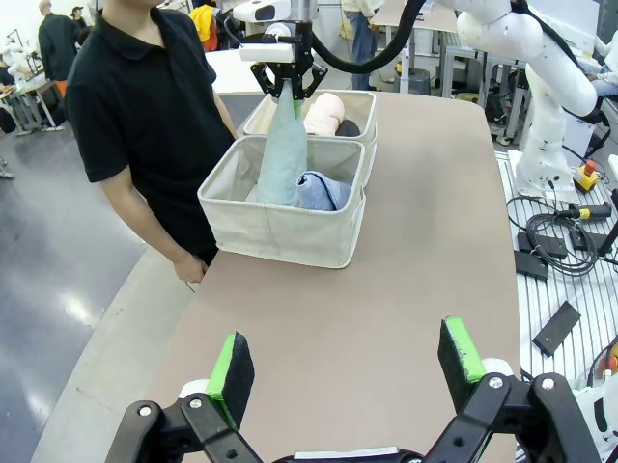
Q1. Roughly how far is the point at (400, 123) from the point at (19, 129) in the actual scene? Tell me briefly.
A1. Straight line: 218.0 inches.

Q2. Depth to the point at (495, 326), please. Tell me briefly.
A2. About 20.7 inches.

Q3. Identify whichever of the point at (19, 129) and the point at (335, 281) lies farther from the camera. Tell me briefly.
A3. the point at (19, 129)

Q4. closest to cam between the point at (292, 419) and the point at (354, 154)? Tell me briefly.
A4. Going with the point at (292, 419).

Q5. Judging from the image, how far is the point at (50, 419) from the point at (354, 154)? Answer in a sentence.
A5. My estimate is 72.5 inches.

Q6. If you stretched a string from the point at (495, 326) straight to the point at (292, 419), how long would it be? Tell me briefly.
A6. About 14.5 inches, straight-line.

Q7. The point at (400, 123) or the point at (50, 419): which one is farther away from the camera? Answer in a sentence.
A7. My answer is the point at (50, 419).

